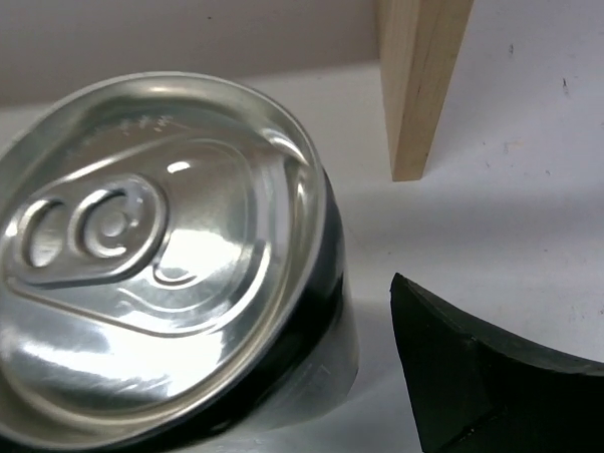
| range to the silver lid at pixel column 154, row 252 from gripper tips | 98 millimeters. |
